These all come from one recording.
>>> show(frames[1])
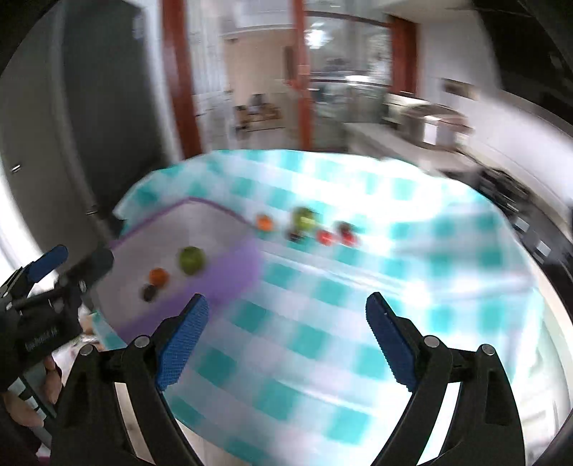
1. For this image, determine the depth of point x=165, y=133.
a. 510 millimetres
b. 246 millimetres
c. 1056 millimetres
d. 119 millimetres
c
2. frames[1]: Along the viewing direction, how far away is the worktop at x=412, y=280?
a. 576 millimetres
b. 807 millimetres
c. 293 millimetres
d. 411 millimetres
d
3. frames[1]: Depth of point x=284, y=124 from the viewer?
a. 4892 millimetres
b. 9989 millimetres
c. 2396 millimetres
c
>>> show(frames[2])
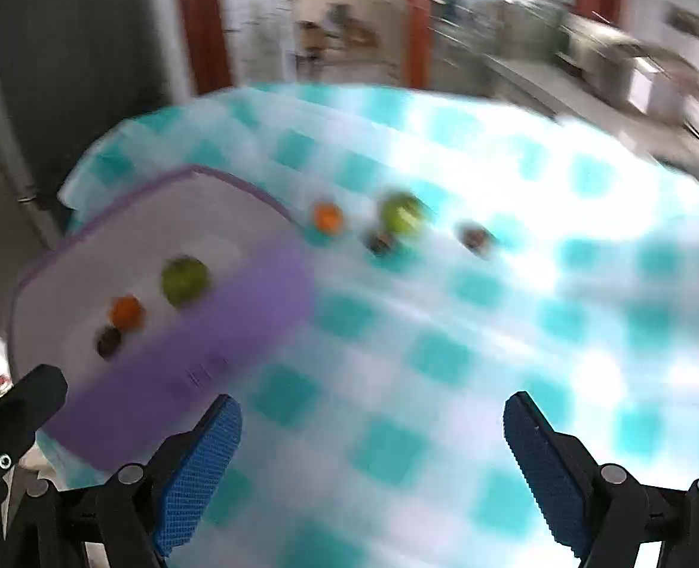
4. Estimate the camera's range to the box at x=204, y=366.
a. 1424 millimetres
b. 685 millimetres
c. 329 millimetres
c
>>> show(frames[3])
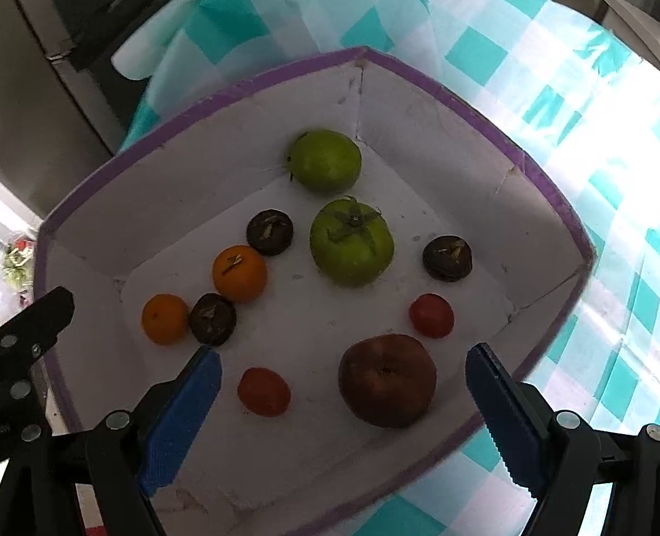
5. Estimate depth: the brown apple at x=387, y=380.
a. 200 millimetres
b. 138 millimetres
a
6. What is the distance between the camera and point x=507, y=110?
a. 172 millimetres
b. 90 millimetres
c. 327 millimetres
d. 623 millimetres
c
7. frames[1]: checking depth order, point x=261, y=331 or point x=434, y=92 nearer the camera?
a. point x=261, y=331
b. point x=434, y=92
a
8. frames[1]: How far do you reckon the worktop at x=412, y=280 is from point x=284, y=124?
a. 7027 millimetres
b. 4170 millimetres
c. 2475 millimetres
c
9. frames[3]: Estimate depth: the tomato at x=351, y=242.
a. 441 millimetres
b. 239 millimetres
b
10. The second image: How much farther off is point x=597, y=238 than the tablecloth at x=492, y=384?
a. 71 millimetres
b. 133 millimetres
a
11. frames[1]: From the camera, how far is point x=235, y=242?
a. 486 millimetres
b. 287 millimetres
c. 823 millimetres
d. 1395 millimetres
a
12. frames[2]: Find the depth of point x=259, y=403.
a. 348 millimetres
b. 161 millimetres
a
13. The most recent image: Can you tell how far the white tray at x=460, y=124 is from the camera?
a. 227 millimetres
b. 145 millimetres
a
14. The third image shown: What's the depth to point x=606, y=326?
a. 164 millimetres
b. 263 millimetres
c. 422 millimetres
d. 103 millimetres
b
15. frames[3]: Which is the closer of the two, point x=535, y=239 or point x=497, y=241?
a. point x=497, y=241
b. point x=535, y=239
b
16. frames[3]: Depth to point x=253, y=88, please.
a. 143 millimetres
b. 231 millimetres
b
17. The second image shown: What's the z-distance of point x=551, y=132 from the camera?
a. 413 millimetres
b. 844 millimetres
a
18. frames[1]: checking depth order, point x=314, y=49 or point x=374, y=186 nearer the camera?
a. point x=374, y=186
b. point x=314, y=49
a
